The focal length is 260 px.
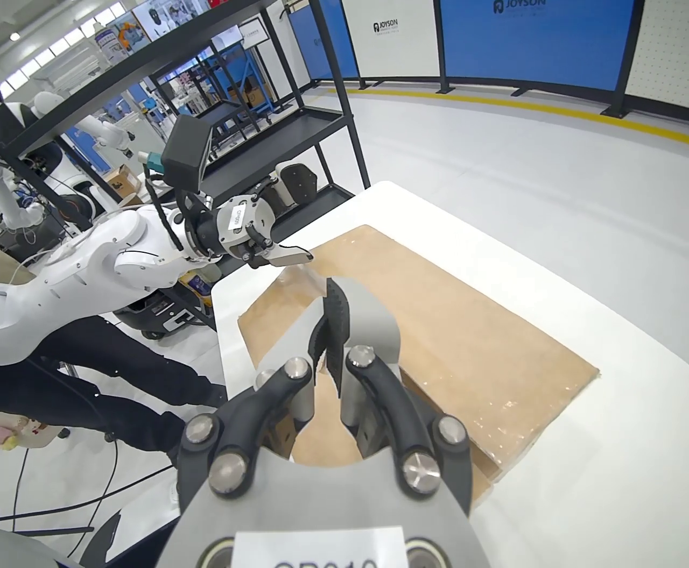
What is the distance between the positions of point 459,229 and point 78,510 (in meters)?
1.839

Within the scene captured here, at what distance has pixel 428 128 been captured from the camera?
211.0 cm

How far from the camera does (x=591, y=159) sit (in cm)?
131.9

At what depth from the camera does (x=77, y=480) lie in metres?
1.160

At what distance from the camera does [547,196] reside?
1276 millimetres

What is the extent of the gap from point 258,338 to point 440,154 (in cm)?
199.0

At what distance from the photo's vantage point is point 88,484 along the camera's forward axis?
1129mm

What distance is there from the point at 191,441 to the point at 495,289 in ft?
1.574

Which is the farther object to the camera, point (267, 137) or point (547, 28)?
point (547, 28)

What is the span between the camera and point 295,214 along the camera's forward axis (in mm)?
1232

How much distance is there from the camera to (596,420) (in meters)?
0.287

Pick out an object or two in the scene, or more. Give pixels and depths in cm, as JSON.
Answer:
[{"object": "strip", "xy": [307, 275], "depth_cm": 36.5}]

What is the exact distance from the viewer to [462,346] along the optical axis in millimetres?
238

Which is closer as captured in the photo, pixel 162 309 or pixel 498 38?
pixel 162 309

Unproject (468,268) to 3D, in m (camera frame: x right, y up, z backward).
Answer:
(0.248, 0.037, -0.477)

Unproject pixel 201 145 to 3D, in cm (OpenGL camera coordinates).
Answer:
(-13.0, 14.1, -25.0)

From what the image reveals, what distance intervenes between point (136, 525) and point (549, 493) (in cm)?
89.3

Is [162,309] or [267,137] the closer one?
[267,137]
